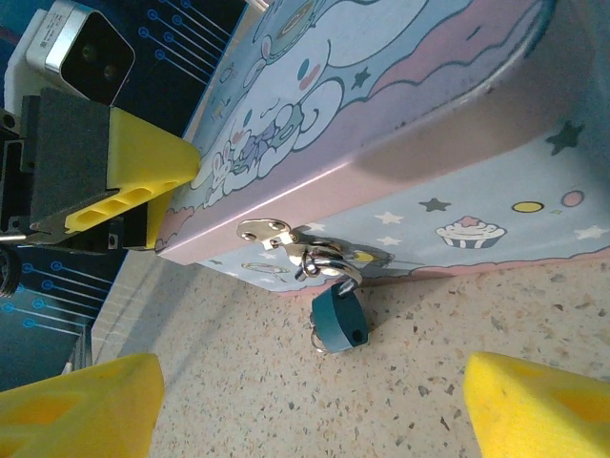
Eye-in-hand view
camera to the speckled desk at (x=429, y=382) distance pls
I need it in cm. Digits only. 12.4
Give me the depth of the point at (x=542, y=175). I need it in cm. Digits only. 7.4
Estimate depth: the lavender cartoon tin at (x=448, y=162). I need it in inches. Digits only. 2.9
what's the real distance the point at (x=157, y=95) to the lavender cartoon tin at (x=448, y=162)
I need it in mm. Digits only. 746
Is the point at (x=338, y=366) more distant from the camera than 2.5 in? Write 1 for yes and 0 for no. 1
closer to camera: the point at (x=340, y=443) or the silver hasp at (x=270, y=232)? silver hasp at (x=270, y=232)
